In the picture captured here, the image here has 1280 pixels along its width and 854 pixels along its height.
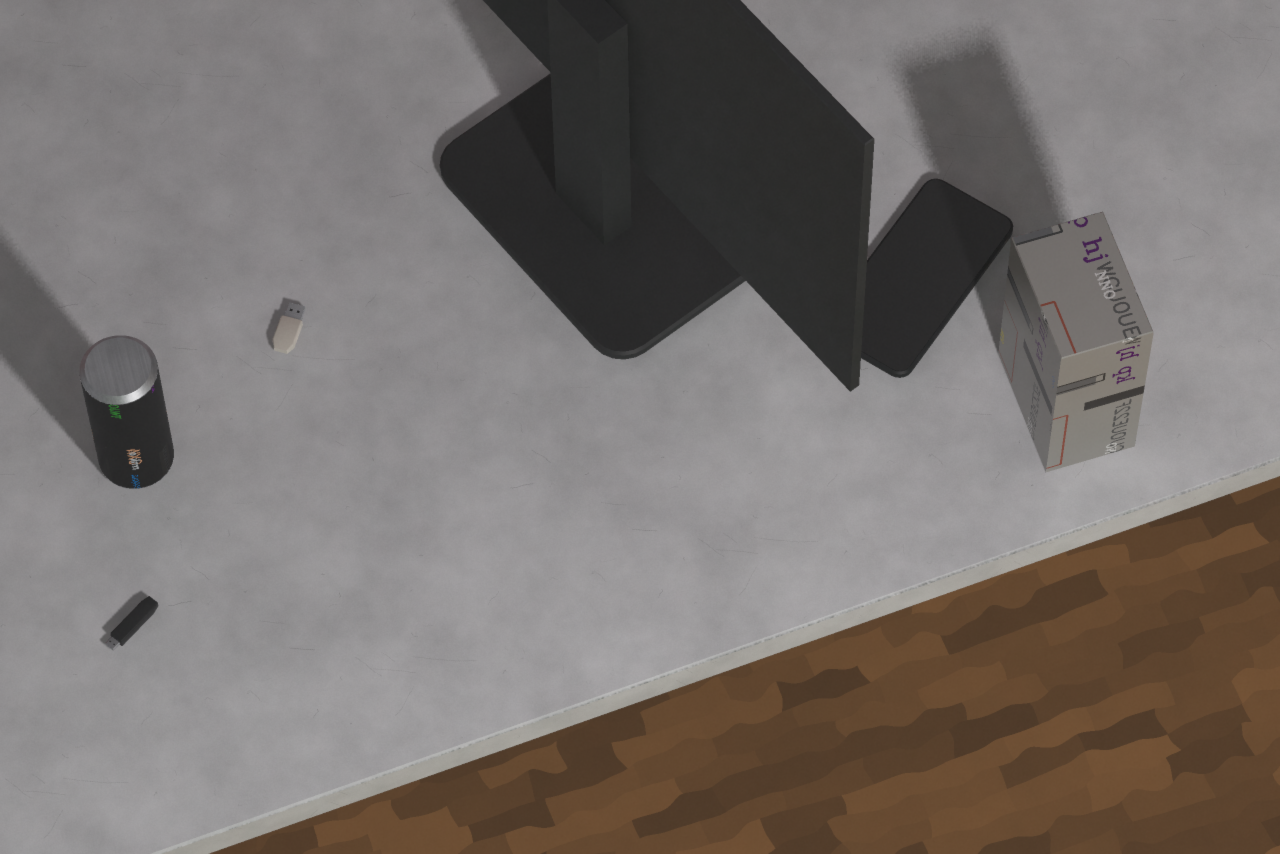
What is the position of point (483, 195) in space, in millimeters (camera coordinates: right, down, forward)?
(-112, -165, 3689)

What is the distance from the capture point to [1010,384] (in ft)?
11.893

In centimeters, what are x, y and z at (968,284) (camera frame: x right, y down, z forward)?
(23.3, -10.1, 365.4)

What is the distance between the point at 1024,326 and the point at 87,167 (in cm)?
69.6

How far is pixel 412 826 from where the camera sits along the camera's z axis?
14.443 feet

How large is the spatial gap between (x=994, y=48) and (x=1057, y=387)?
1.215 feet

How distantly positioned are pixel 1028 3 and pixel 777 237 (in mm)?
420

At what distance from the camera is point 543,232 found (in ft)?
12.057

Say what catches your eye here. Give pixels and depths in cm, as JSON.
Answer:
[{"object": "phone", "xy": [926, 273], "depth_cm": 365.9}, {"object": "can", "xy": [127, 411], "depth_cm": 348.8}]

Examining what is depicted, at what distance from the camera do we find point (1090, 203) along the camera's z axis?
3694mm

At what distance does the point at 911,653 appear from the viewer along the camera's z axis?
14.679 feet

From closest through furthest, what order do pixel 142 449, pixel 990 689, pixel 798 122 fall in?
pixel 798 122, pixel 142 449, pixel 990 689

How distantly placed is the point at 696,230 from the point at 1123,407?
1.131 ft

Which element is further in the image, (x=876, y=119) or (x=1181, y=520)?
(x=1181, y=520)

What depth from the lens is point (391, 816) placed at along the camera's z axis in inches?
173.49

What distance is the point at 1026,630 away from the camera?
4.484 meters

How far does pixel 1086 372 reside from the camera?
3476 mm
